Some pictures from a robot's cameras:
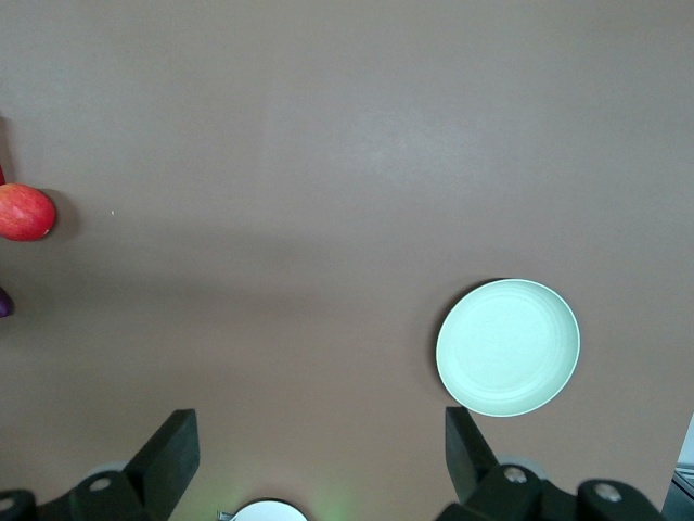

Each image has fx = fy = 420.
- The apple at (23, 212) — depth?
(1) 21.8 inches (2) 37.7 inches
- 1
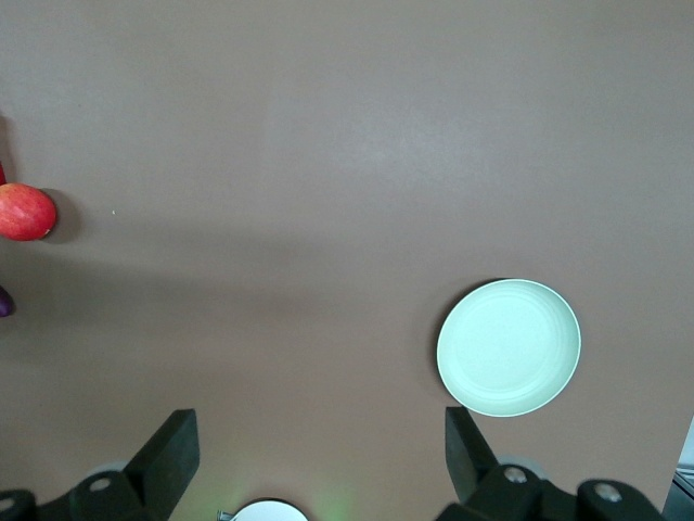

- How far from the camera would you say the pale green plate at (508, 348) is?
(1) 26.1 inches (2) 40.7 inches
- 1
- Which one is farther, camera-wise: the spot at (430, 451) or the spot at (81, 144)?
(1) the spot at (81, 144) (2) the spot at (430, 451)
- 2
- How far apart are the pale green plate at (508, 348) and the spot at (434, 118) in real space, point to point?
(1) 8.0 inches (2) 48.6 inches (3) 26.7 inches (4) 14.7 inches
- 4
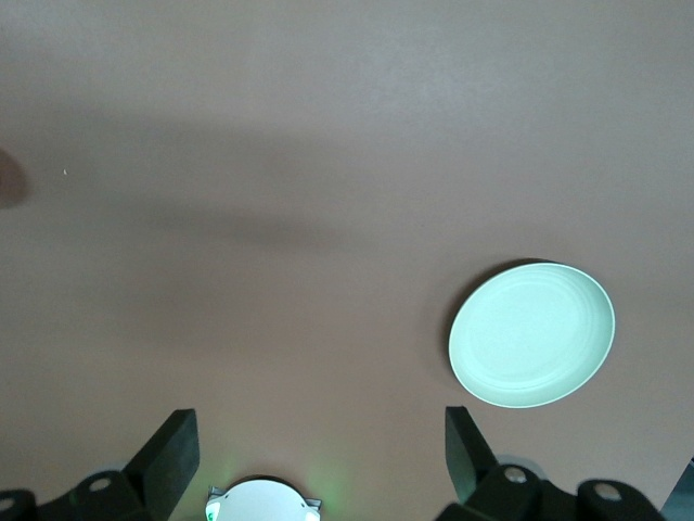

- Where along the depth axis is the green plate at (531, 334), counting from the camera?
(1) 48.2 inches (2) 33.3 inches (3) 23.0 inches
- 3
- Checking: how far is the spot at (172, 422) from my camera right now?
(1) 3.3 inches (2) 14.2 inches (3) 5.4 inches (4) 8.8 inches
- 3
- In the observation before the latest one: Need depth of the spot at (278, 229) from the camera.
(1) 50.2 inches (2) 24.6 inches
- 2
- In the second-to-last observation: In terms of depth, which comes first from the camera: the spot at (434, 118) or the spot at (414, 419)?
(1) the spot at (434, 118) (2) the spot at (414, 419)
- 1
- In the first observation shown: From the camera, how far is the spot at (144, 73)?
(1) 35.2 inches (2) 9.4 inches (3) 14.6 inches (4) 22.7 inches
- 4
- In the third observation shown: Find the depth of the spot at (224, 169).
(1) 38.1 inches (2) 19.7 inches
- 2
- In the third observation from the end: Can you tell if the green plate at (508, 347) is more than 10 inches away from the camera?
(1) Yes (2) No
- 1
